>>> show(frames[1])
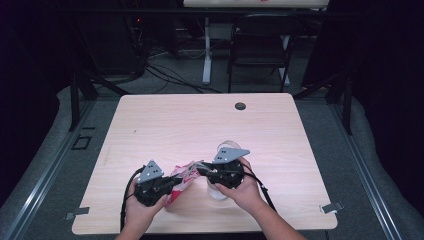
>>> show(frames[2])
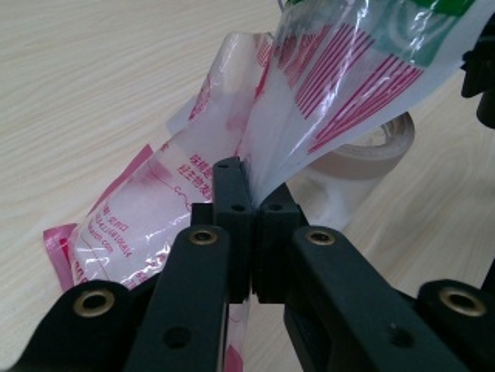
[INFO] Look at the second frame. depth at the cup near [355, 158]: 16.7cm.
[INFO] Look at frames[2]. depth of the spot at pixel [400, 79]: 8.7cm.
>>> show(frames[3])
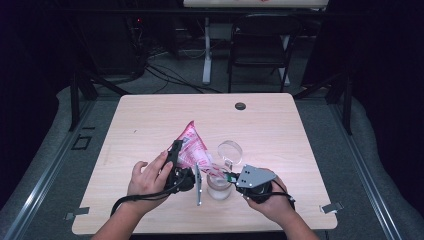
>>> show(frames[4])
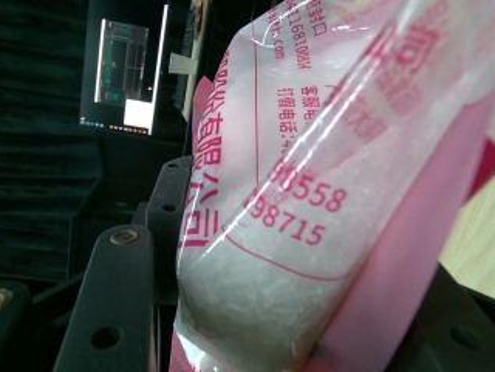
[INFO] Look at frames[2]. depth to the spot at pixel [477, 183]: 32.3cm.
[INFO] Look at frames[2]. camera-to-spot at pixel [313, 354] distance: 6.8cm.
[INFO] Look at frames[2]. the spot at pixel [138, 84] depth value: 31.2cm.
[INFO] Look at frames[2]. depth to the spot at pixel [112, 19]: 37.8cm.
